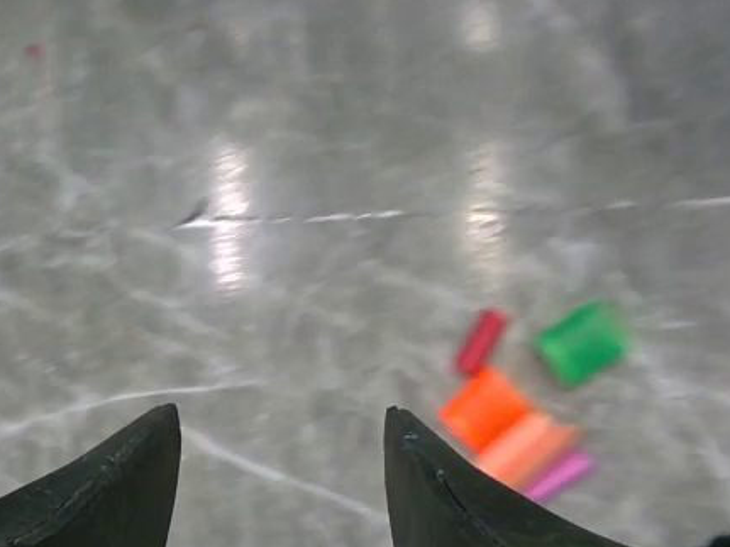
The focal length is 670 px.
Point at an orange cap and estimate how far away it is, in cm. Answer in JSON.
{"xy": [485, 408], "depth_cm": 28.5}
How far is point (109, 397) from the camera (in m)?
0.33
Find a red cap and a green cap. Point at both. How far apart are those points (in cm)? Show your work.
Red cap: pixel (480, 341), depth ≈ 29.0 cm
Green cap: pixel (581, 344), depth ≈ 28.0 cm
Difference across the image ≈ 4.0 cm
Depth difference = 29.0 - 28.0 = 1.0 cm
Distance = √(difference across the image² + depth difference²) = √(4.0² + 1.0²) = 4.1 cm
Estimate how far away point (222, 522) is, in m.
0.31
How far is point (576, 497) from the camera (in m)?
0.29
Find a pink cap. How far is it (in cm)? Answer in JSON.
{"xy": [561, 475], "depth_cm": 28.0}
